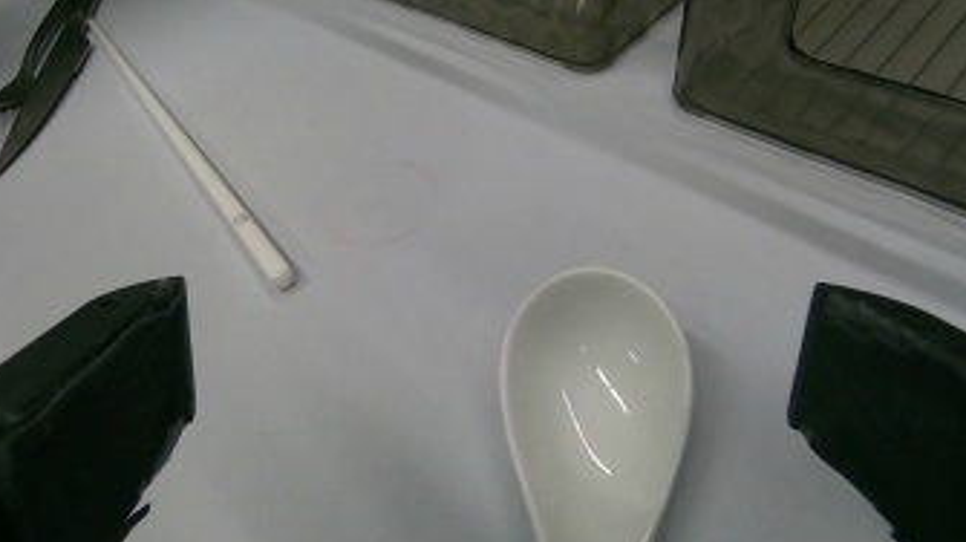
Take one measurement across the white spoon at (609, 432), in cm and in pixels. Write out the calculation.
True size: about 3.9 cm
Endpoints: (506, 432), (687, 432)
Size in the image = 687 - 506 = 181 px
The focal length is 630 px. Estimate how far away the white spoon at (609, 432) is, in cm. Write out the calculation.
Depth = focal length * true size / size in the image = 630 * 3.9 / 181 = 13.6 cm
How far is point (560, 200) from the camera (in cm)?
19.7
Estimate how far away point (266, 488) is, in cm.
15.6
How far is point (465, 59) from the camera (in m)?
0.256
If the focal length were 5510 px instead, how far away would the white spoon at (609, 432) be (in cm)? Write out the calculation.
Depth = focal length * true size / size in the image = 5510 * 3.9 / 181 = 118.7 cm
